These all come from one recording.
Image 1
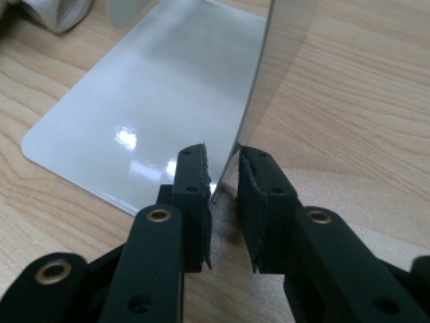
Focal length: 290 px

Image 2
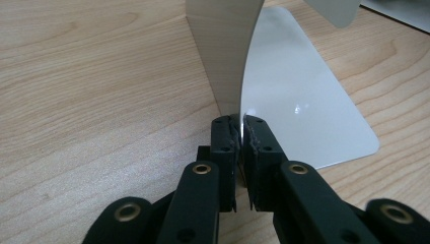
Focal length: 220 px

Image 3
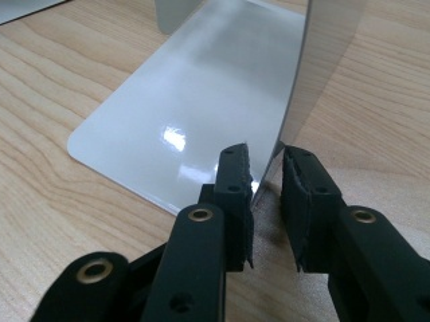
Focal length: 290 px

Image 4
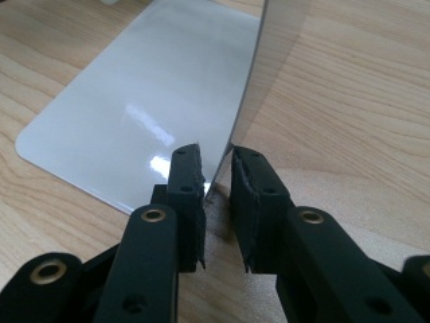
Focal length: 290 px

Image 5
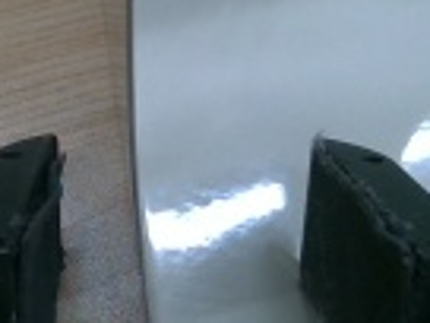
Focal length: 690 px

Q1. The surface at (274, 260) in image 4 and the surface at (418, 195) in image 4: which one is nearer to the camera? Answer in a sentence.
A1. The surface at (274, 260) in image 4 sits closer.

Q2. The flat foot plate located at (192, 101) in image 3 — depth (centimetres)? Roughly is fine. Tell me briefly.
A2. Around 14 cm.

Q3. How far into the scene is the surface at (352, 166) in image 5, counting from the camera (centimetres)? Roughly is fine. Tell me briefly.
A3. 9 cm or so.

